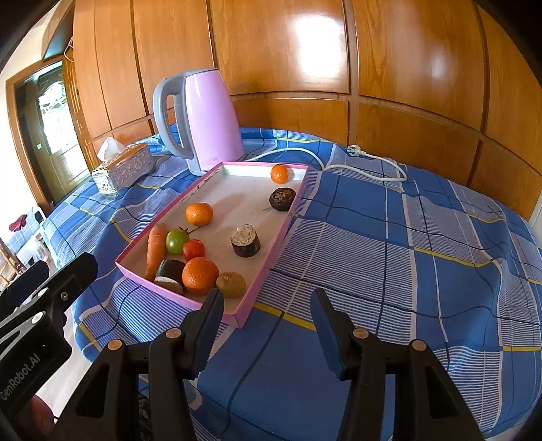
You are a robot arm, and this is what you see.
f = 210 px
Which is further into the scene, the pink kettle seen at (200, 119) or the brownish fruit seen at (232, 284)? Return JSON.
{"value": "pink kettle"}
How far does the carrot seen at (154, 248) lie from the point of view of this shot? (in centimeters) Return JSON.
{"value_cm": 23.9}
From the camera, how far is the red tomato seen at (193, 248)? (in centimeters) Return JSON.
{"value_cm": 23.6}
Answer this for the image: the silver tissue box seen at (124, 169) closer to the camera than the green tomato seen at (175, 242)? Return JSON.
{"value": false}
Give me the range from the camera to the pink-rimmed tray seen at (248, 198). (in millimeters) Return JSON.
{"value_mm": 346}
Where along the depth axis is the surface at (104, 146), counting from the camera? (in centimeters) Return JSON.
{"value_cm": 40.9}
